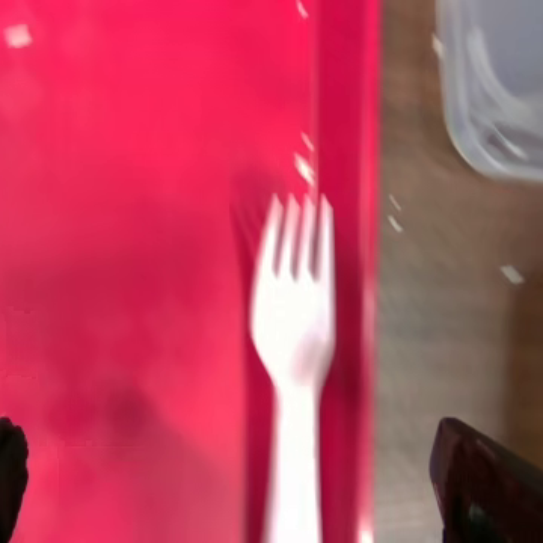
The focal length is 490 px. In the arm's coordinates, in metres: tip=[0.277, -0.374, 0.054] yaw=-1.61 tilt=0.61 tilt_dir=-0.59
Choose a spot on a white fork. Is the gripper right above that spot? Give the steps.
White fork: at (291, 319)
Spot straight below the gripper: (165, 395)
Gap right in the image ~ 0.036 m
Gap up in the image ~ 0.023 m
Image right, in the arm's axes = (cos(yaw), sin(yaw)) = (cos(-1.61), sin(-1.61)) = (-0.039, -0.999)
Image up, in the arm's axes = (-sin(yaw), cos(yaw)) = (0.999, -0.039)
Move = gap right * image right + gap up * image up = 0.036 * (-0.039, -0.999) + 0.023 * (0.999, -0.039) = (0.022, -0.037) m
Goal = tip + move = (0.277, -0.374) + (0.022, -0.037) = (0.299, -0.411) m
Distance to move = sqrt(0.022**2 + (-0.037)**2) = 0.043 m
Lined up (within 0.02 m)? 0.043 >= 0.02, so no
